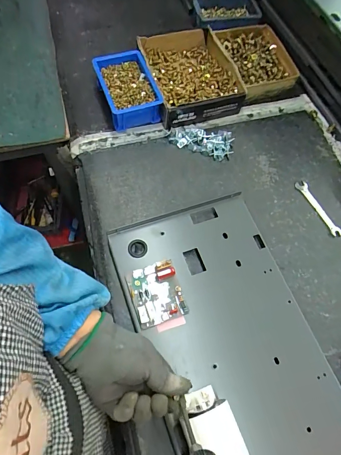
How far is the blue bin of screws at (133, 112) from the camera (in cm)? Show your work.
Edge pixels: (117, 53), (142, 125)
Real size ≈ 14.8 cm
Size in pixels = √((142 − 117)² + (125 − 53)²) = 76 px
Focal length ≈ 320 px
Depth = focal length × real size ÷ size in pixels = 320 × 14.8 ÷ 76 = 62.3 cm
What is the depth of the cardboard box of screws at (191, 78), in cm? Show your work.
Edge pixels: (179, 31), (208, 120)
Real size ≈ 18.5 cm
Size in pixels = √((208 − 179)² + (120 − 31)²) = 94 px
Depth = focal length × real size ÷ size in pixels = 320 × 18.5 ÷ 94 = 63.0 cm
